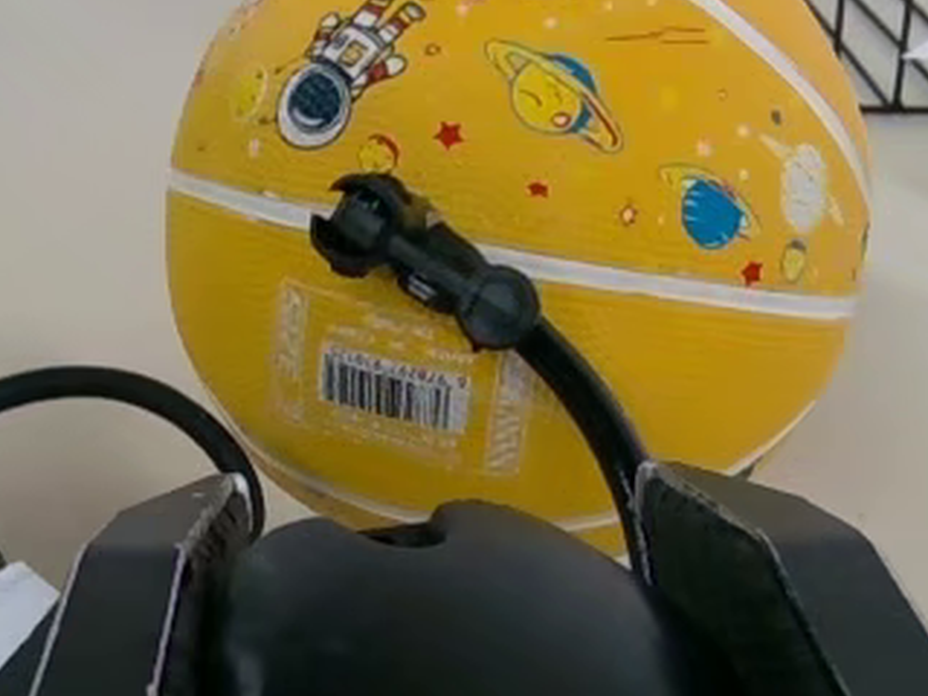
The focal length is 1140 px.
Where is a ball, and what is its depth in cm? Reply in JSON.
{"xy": [561, 53], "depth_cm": 21.8}
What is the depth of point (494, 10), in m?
0.221
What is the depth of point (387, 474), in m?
0.244
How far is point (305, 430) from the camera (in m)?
0.251
